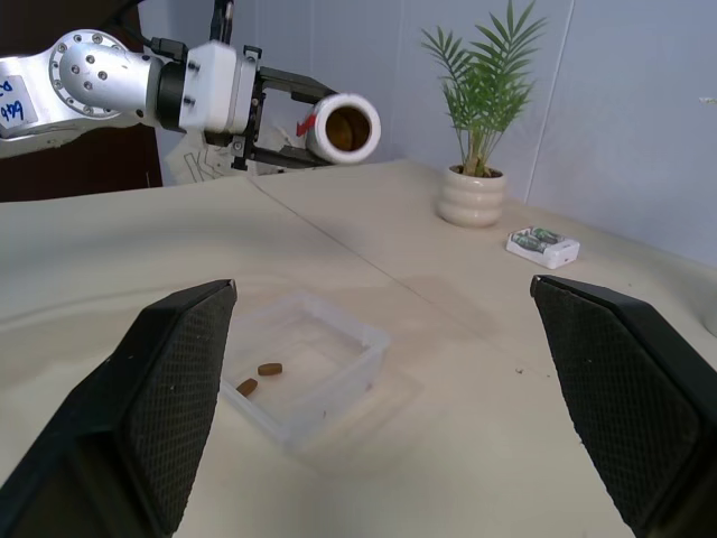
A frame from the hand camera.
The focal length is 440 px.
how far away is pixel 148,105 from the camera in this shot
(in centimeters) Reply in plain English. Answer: Measured from the camera, pixel 148,105 is 32 centimeters away.
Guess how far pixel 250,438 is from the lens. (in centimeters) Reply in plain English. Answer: From the viewpoint of this photo, pixel 250,438 is 30 centimeters away.
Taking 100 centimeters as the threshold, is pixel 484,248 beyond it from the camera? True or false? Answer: False
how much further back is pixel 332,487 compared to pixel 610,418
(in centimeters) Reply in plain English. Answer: The depth gap between pixel 610,418 and the farther pixel 332,487 is 20 centimeters.
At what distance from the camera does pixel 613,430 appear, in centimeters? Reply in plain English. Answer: Judging by eye, pixel 613,430 is 7 centimeters from the camera.
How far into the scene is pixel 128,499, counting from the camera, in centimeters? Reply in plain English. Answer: Pixel 128,499 lies at roughly 6 centimeters from the camera.
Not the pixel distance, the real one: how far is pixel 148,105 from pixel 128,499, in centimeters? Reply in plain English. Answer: The distance from pixel 148,105 to pixel 128,499 is 32 centimeters.
